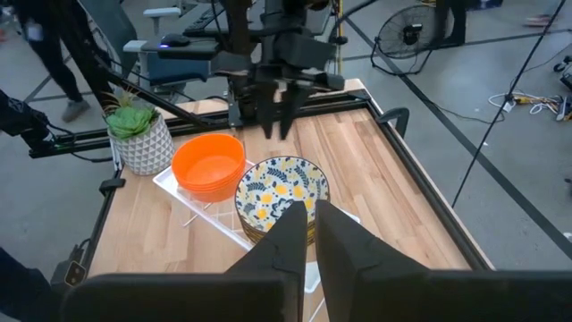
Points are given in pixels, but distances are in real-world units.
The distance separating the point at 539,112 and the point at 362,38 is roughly 188.0 cm.
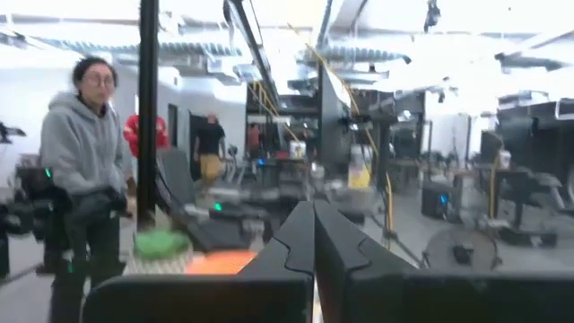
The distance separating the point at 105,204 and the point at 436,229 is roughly 449.3 cm.
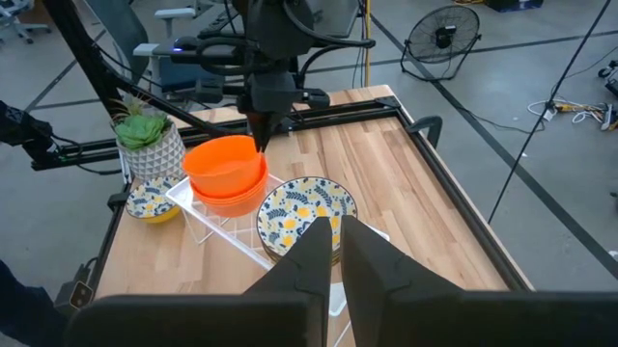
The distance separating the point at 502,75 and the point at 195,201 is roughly 308.0 cm.
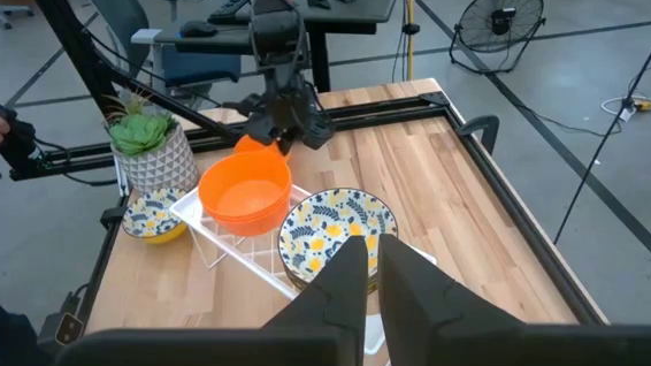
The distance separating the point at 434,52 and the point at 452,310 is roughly 329.7 cm.
